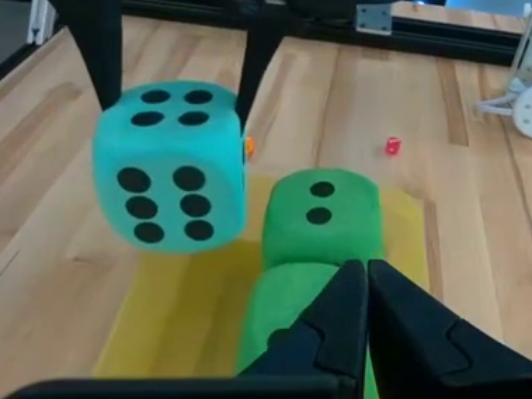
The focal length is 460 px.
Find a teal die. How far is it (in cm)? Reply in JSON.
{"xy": [167, 139], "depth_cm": 23.5}
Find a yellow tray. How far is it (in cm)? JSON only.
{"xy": [176, 329], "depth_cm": 32.8}
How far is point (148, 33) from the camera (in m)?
0.630
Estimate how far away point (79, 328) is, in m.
0.322
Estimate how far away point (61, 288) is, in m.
0.342
